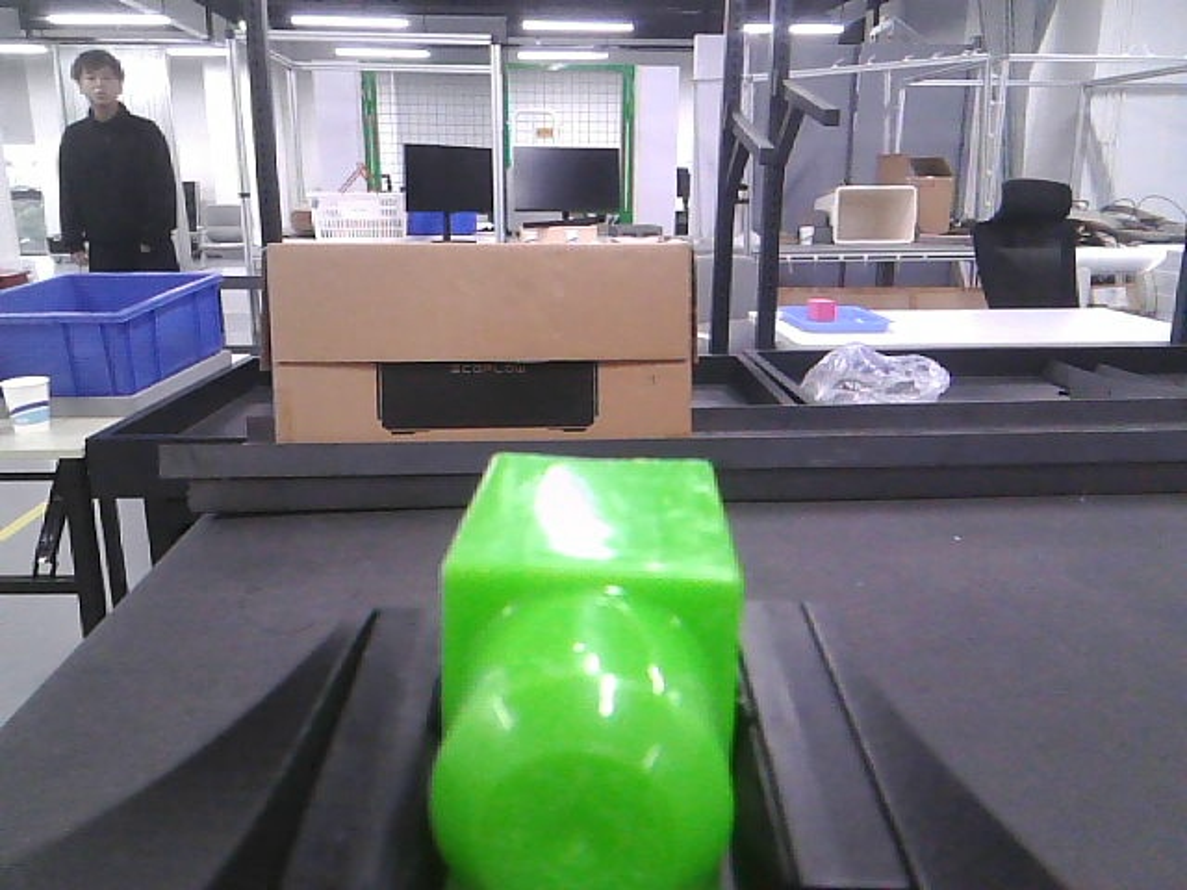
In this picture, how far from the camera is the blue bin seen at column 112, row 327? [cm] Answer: ~150.2 centimetres
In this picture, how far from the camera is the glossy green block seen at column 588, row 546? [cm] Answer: ~9.7 centimetres
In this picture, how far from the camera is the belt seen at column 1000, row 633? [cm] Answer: ~73.5 centimetres
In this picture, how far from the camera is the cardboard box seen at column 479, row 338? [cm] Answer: ~99.1 centimetres
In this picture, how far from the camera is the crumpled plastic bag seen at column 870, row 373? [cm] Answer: ~176.1 centimetres
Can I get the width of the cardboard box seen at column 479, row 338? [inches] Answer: ~8.4 inches
